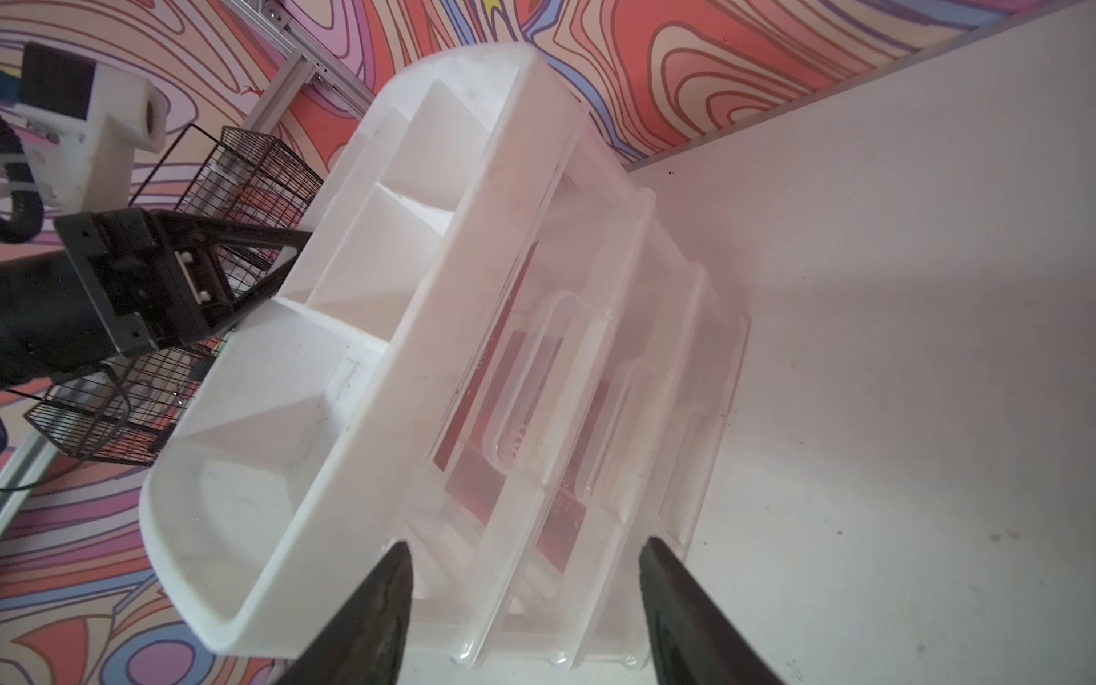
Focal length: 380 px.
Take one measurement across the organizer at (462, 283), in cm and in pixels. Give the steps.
Real span ~ 29.6 cm
Edge pixels: (279, 292), (688, 538)
Span in the image = sqrt((688 - 279)**2 + (538 - 292)**2) = 477 px
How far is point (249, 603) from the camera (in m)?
0.111
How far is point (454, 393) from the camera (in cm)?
13.9
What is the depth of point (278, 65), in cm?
57.6
